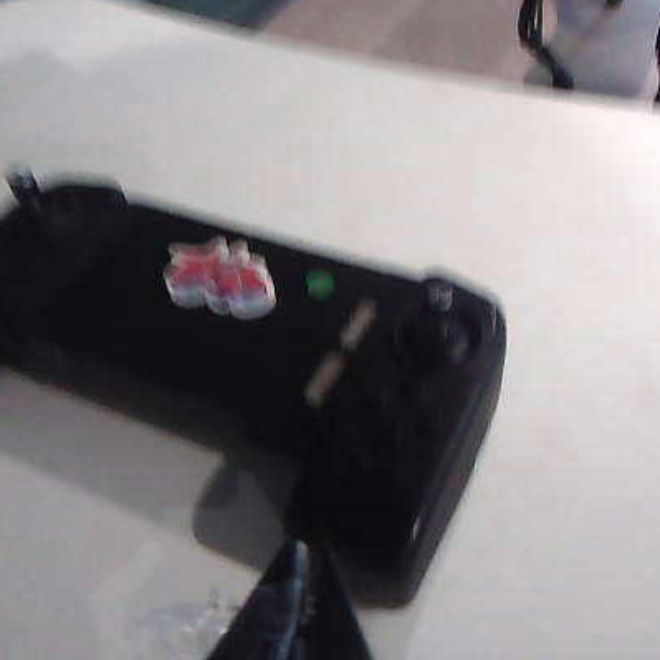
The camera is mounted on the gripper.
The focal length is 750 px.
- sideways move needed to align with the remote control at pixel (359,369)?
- 1 millimeter to the right
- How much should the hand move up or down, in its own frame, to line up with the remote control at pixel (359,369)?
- down 80 millimeters
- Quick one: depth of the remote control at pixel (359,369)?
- 251 millimeters
